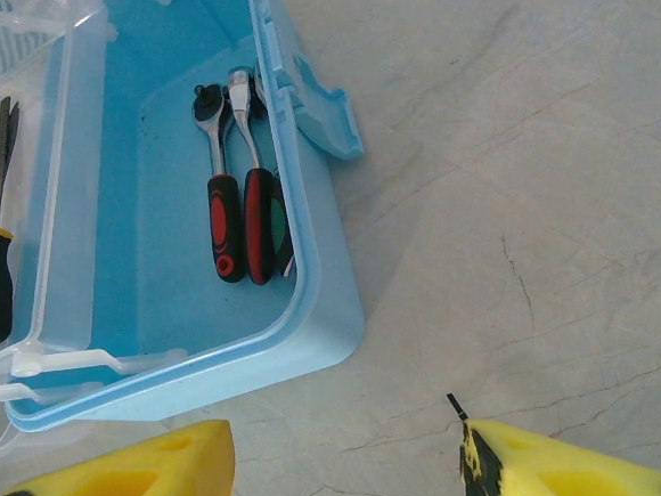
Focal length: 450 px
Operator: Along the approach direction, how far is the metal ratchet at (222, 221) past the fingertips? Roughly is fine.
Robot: ~7 inches
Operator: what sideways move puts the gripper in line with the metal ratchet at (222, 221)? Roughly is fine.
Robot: 3 inches left
